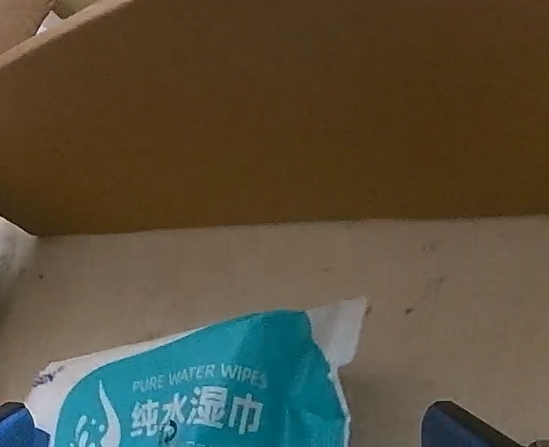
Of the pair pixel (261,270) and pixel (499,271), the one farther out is pixel (261,270).
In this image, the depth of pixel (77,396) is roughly 18 cm.
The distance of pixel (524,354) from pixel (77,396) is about 14 cm.
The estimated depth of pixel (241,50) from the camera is 17 cm.
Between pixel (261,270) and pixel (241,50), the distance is 11 cm.
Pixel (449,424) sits 11 cm from the camera.
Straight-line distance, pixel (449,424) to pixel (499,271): 10 cm.
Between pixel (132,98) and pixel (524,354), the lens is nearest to pixel (524,354).
